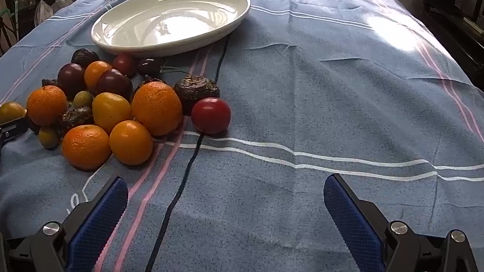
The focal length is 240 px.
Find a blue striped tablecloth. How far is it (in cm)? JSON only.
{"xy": [344, 84], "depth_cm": 23.7}
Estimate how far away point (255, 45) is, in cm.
30.8
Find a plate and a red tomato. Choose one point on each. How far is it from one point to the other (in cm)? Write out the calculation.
Plate: pixel (169, 22), depth ≈ 37.6 cm
Red tomato: pixel (211, 115), depth ≈ 19.5 cm
Gap in the image plane ≈ 16.8 cm
Depth gap = 37.6 - 19.5 = 18.1 cm
Total distance = √(gap in the image plane² + depth gap²) = √(16.8² + 18.1²) = 24.7 cm
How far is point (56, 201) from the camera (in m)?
0.143
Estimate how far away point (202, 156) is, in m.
0.185
